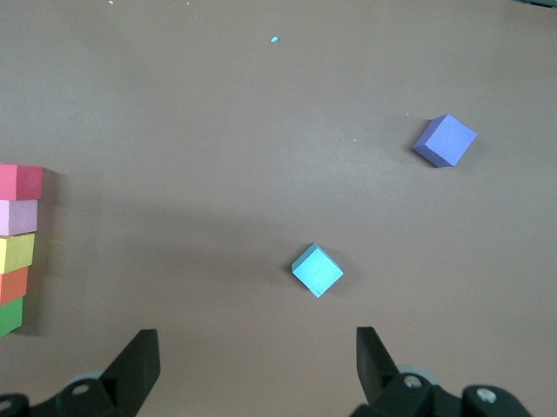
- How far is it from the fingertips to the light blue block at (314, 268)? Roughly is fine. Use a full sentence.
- The straight-line distance between the gripper tips and the light blue block at (314, 268) is 40 cm.
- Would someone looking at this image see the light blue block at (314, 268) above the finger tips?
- Yes.
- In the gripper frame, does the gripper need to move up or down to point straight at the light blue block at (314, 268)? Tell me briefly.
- Move down.
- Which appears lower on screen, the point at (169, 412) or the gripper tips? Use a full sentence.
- The point at (169, 412) is lower in the picture.
